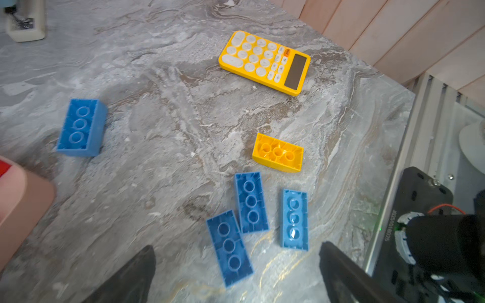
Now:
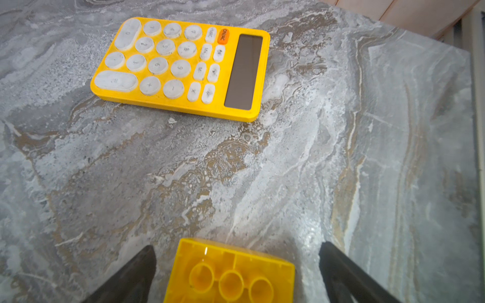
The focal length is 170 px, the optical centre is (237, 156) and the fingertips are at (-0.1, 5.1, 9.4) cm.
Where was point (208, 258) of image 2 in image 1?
[268, 142]
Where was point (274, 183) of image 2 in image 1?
[300, 127]
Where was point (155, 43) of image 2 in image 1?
[252, 47]
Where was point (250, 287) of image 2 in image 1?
[285, 154]
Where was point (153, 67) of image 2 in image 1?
[251, 58]
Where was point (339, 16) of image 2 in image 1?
[348, 57]
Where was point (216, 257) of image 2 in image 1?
[273, 141]
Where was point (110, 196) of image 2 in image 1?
[224, 112]
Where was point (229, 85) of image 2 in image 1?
[287, 76]
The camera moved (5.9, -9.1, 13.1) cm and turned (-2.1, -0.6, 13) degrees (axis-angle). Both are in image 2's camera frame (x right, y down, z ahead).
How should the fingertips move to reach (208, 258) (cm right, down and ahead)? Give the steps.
Match in image 1: (268, 142)
Lens distortion: small
Without the rotation = (268, 142) rotated by (2.1, 0.6, -13) degrees = (265, 129)
Disparity in y = 129 - 258 = -129 px
Pixels from centre = 129 - 156 = -27 px
Depth = (focal length * move down - pixels from centre * move ahead) / disparity = (170 * (-9.1) - (-27) * 13.1) / (-129) = (-1547 - (-353.7)) / (-129) = -1193.3 / (-129) = 9.3 cm
Right of the camera ≈ -1.6 cm
Down from the camera ≈ 5.2 cm
Offset = (right, down, depth) - fingertips = (-1.6, 5.2, 9.3) - (-0.1, 5.1, 9.4) = (-1.5, 0.1, -0.1) cm
Between the fingers? yes
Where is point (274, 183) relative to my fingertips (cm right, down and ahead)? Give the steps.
Match in image 1: (300, 127)
Lens distortion: small
Without the rotation = (300, 127) rotated by (2.1, 0.6, -13) degrees = (294, 107)
Disparity in y = 107 - 183 = -76 px
Pixels from centre = 107 - 156 = -49 px
Depth = (focal length * move down - pixels from centre * move ahead) / disparity = (170 * (-9.1) - (-49) * 13.1) / (-76) = (-1547 - (-641.9)) / (-76) = -905.1 / (-76) = 11.9 cm
Right of the camera = (x - centre x) * depth / focal length = (274 - 237) * 11.9 / 170 = 2.6 cm
Down from the camera = (y - centre y) * depth / focal length = (183 - 156) * 11.9 / 170 = 1.9 cm
Offset = (right, down, depth) - fingertips = (2.6, 1.9, 11.9) - (-0.1, 5.1, 9.4) = (2.7, -3.2, 2.5) cm
Between the fingers? no
